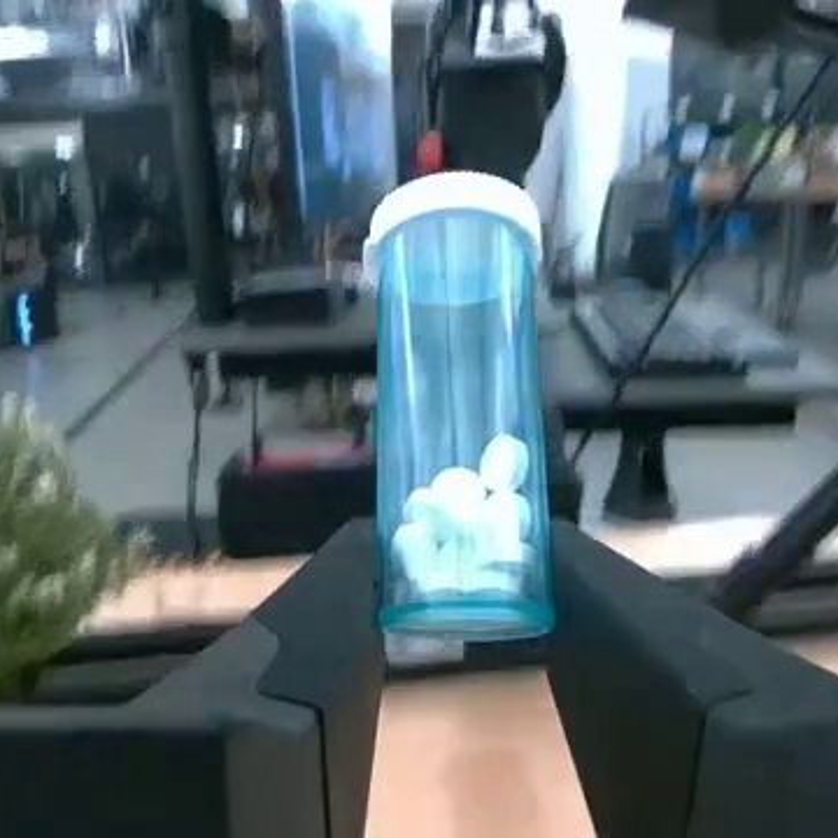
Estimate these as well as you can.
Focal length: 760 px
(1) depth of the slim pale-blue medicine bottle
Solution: About 105 millimeters.
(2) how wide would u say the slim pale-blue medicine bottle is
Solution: Looks like 22 millimeters.
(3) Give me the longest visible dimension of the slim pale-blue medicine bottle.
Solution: Maybe 63 millimeters.
